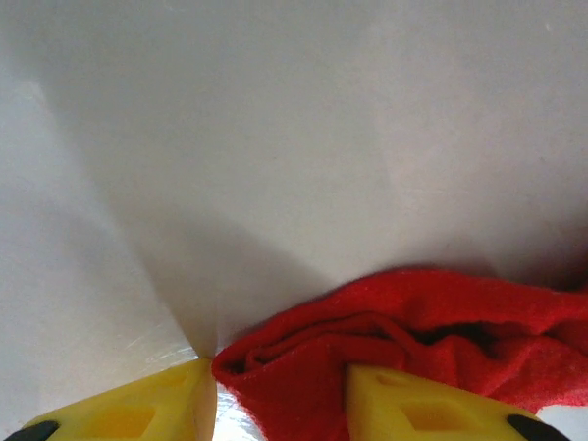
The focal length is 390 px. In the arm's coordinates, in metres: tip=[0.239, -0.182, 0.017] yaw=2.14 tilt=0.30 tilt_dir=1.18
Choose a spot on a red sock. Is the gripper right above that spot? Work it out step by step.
Red sock: pixel (421, 324)
Where the gripper would land: (280, 378)
Offset right in the picture ~ 0.030 m
Offset up in the picture ~ 0.019 m
Picture right, in the arm's axes = (cos(yaw), sin(yaw)) = (cos(2.14), sin(2.14)) = (-0.539, 0.842)
Picture up, in the arm's axes = (-sin(yaw), cos(yaw)) = (-0.842, -0.539)
Move = offset right * picture right + offset up * picture up = 0.030 * (-0.539, 0.842) + 0.019 * (-0.842, -0.539) = (-0.032, 0.015) m
Target = tip + move = (0.239, -0.182) + (-0.032, 0.015) = (0.207, -0.167) m
Distance to move = sqrt((-0.032)**2 + 0.015**2) = 0.035 m
Lined up (within 0.02 m)? 0.035 >= 0.02, so no
